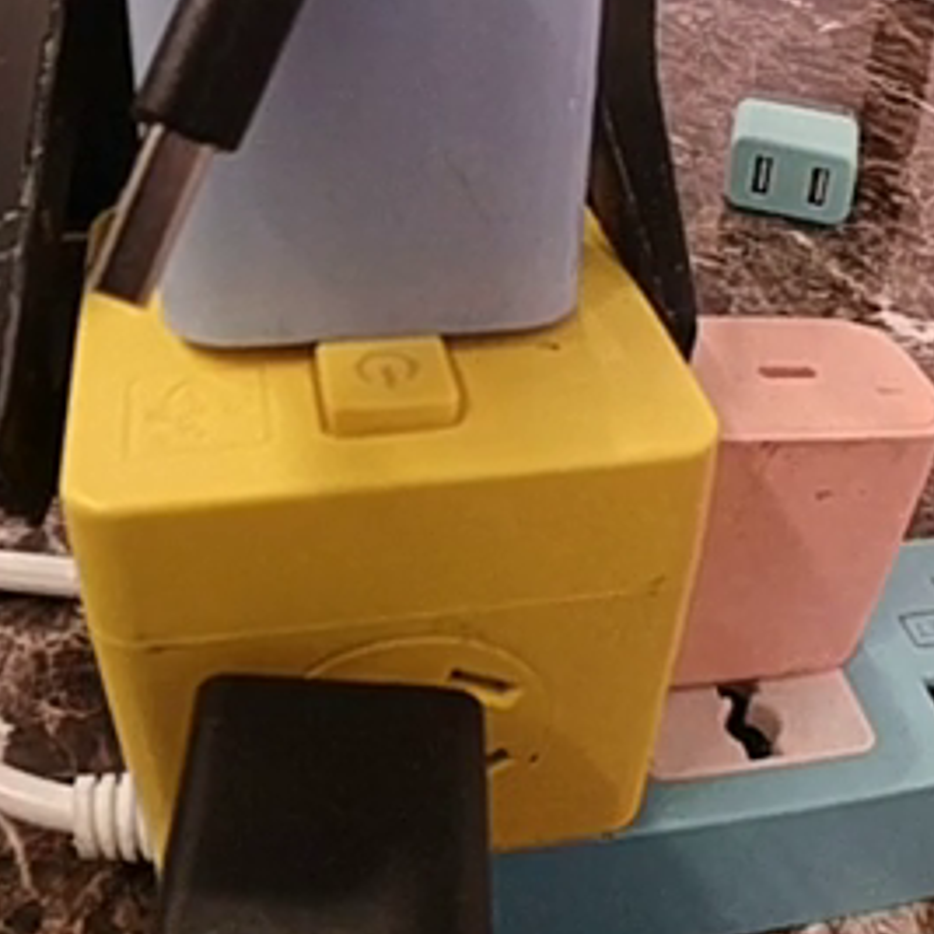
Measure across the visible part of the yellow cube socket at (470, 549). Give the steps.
Actual size ≈ 5.6 cm
Edges: (84, 601), (701, 519)
Apparent size = √((701 - 84)² + (601 - 519)²) = 622 px
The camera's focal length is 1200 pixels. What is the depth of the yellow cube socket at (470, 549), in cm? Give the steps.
Distance from the camera = focal length · actual size / apparent size = 1200 · 5.6 / 622 = 10.8 cm
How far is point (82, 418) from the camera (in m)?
0.11
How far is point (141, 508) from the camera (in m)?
0.10
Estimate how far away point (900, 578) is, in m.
0.17
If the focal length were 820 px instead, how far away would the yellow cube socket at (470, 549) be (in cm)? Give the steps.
Distance from the camera = focal length · actual size / apparent size = 820 · 5.6 / 622 = 7.4 cm
